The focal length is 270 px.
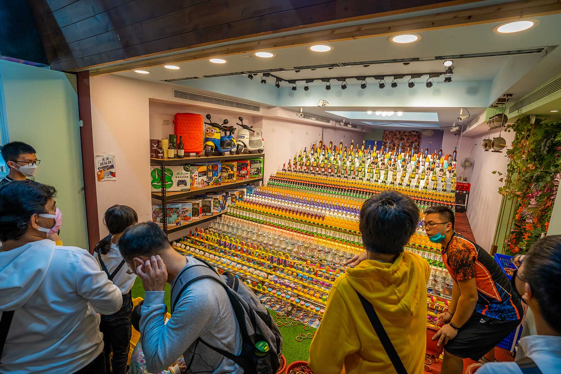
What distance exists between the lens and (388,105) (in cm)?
534

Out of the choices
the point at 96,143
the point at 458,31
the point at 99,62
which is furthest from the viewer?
the point at 96,143

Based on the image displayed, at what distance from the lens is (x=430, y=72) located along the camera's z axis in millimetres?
4438

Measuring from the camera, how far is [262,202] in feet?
15.1

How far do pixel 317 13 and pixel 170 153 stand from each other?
11.8ft

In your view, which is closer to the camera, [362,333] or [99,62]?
[362,333]

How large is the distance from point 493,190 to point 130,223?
606cm

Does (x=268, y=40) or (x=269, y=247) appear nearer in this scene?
(x=268, y=40)

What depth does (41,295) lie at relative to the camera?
3.85ft

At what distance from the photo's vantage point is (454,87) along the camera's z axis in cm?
482

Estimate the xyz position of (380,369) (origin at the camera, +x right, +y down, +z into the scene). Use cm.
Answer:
(42, 77, 113)

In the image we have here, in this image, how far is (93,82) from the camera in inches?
131

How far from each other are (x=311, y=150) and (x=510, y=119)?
12.7 feet

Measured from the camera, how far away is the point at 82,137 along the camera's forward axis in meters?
3.23

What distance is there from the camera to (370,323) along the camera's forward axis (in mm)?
1102

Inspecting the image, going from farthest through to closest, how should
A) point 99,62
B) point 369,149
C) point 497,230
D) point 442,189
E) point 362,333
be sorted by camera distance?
point 369,149 > point 442,189 > point 497,230 > point 99,62 > point 362,333

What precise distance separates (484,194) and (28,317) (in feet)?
24.4

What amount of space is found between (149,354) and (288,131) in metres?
7.64

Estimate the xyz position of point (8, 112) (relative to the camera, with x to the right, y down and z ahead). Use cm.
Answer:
(-256, -70, 251)

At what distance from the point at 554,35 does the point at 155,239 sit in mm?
2657

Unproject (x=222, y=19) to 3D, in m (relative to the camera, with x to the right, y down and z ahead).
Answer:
(-0.37, -1.08, 1.71)

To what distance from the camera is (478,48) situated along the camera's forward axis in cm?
213

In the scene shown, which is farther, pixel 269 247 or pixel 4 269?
pixel 269 247
